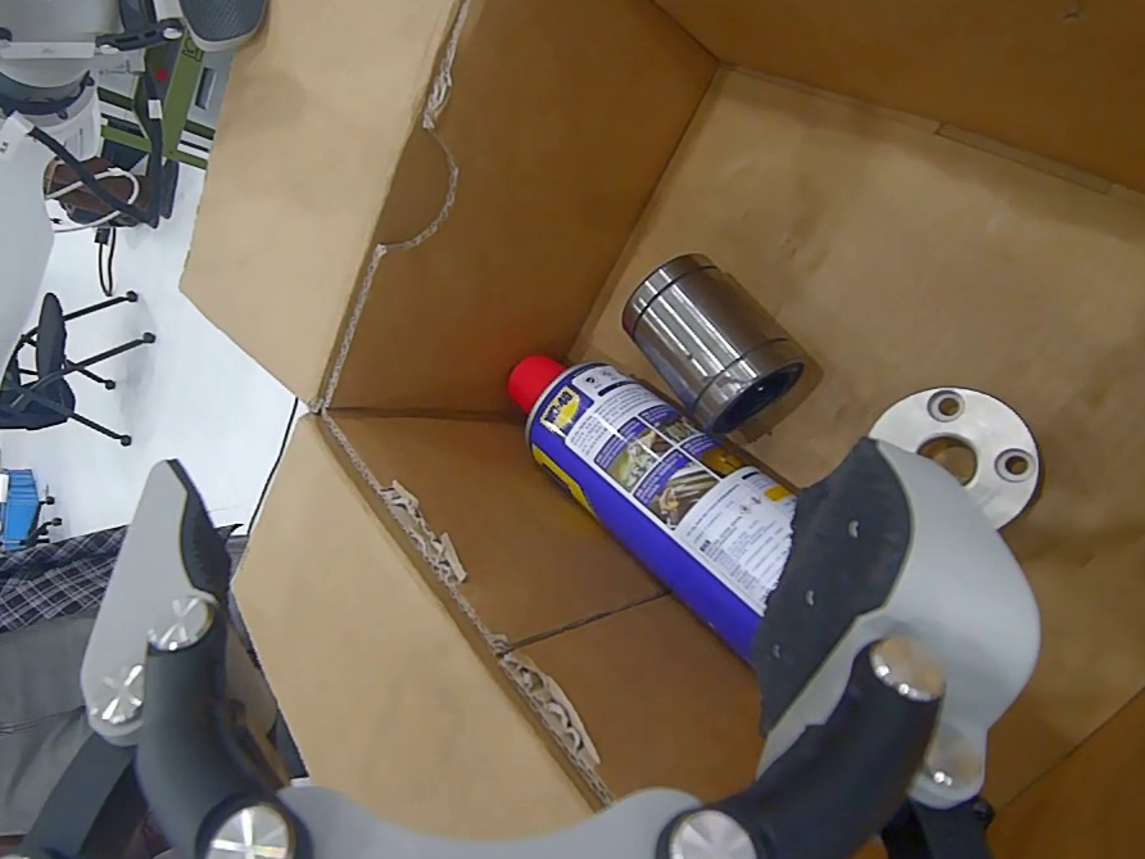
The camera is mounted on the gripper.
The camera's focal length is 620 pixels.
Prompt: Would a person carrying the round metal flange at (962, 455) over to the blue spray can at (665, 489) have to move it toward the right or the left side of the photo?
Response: Left

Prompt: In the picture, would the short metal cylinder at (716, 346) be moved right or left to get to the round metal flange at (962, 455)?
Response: Right

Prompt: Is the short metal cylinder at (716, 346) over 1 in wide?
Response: Yes

